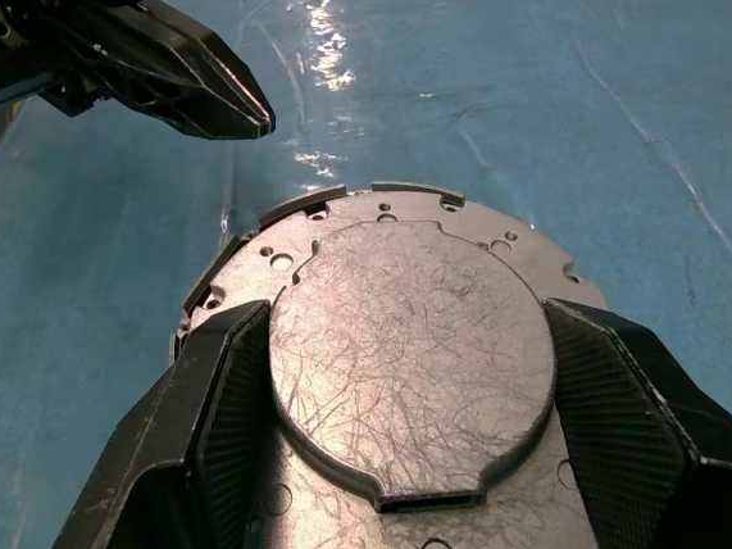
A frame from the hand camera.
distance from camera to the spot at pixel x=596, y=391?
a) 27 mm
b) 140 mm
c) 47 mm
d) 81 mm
d

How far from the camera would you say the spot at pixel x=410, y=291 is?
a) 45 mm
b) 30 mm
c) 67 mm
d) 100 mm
d

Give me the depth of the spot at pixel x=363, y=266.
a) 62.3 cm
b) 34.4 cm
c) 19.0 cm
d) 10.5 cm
d

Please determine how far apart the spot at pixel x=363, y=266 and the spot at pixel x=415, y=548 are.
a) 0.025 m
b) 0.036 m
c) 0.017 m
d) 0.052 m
d

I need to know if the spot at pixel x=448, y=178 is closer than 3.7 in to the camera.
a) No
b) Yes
a

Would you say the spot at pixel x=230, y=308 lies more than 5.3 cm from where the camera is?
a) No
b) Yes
b

